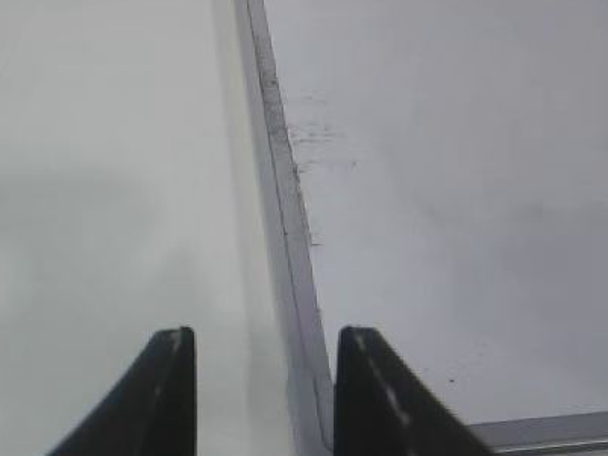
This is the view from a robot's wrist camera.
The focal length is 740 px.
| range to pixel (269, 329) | 34.7 cm |
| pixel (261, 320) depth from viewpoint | 34.9 cm |
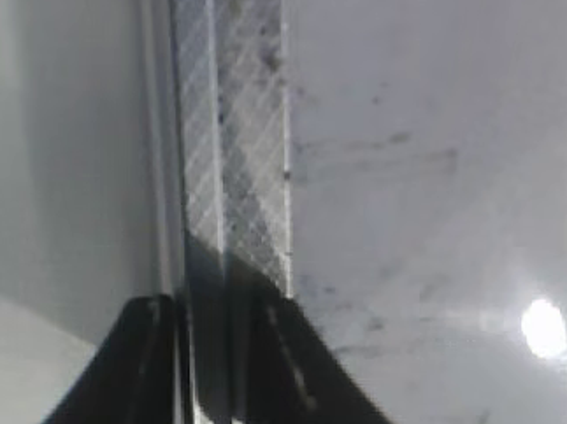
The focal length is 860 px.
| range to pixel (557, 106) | 12.7 cm |
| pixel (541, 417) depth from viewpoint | 15.0 cm |
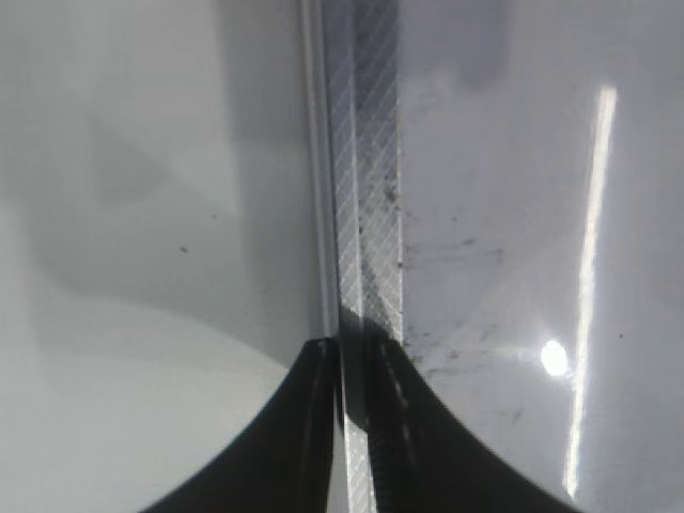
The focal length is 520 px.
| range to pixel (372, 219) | 10.9 cm |
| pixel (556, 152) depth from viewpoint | 11.7 cm |
